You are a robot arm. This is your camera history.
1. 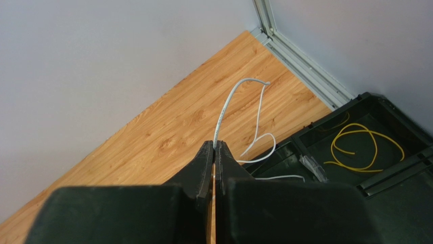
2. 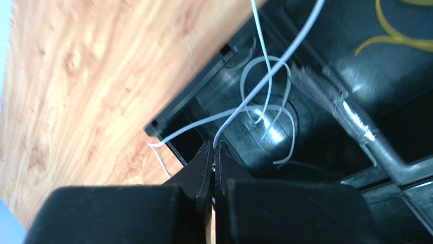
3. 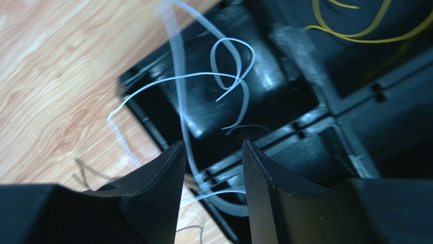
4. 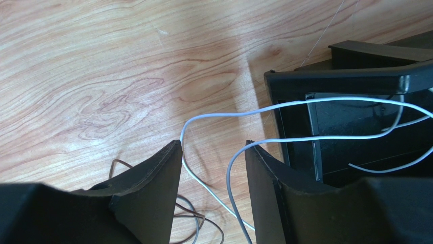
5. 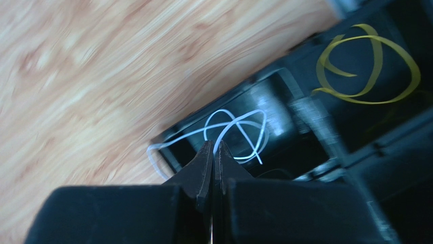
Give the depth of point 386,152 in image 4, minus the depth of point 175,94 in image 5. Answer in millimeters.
-109 millimeters

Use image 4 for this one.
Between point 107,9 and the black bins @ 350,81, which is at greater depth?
point 107,9

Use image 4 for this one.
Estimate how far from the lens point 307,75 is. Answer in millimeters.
110 millimeters

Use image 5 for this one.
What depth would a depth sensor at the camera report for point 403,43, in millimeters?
256 millimeters

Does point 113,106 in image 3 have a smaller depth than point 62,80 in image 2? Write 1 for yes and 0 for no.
1

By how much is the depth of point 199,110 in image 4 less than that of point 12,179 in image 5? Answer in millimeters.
170 millimeters

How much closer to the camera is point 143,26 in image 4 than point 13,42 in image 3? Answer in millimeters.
127 millimeters

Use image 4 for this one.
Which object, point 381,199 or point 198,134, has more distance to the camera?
point 198,134

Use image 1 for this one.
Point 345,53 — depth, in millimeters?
399 millimeters

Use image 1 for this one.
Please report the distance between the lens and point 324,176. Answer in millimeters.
321 millimeters

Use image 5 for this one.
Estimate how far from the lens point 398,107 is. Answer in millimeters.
235 millimeters

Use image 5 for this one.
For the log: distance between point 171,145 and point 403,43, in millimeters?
301 millimeters

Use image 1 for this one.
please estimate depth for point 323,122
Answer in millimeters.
355 millimeters

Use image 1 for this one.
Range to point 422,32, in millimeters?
247 millimeters

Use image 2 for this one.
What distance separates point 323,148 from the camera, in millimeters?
191 millimeters

